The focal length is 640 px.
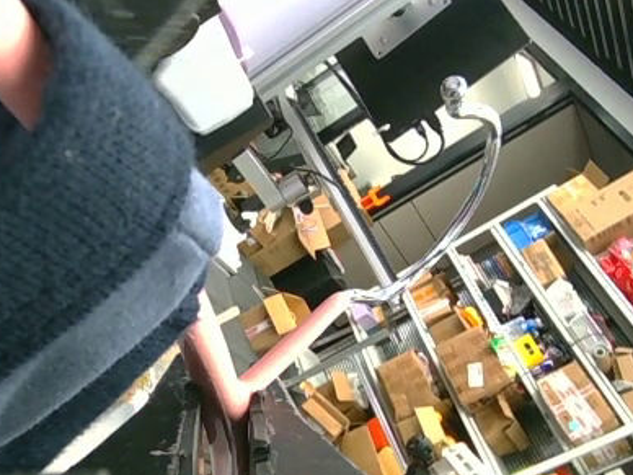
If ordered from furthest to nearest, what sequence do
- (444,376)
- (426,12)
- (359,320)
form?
(359,320), (444,376), (426,12)

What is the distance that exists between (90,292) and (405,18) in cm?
85.7

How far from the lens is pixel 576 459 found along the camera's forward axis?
3290 mm

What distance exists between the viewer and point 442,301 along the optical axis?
4.00 meters

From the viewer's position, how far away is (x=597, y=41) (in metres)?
4.40

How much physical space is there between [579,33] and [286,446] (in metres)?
4.89

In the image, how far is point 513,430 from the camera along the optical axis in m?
3.42

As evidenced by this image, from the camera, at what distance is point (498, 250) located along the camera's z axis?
416.6 centimetres

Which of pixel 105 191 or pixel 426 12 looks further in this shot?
pixel 426 12

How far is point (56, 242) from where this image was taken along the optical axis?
3.06 inches

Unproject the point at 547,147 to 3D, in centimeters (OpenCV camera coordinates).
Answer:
(146.7, -56.9, 432.0)

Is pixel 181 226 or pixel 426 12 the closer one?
pixel 181 226

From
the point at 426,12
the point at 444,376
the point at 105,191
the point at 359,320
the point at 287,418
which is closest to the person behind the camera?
the point at 105,191

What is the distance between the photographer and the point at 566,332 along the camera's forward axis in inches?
140.63

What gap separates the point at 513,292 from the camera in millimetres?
3915

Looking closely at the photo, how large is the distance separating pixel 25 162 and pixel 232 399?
2.34 inches

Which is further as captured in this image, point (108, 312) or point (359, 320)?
point (359, 320)

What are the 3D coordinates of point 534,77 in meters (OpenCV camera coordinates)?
(1.426, -1.051, 4.470)

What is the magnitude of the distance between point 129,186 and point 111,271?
11 mm

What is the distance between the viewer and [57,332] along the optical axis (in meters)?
0.08

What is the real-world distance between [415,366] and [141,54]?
367.6 centimetres

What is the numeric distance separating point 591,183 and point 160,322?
14.155ft

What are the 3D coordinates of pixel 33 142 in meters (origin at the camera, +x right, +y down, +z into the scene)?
(-0.032, -0.011, 0.070)
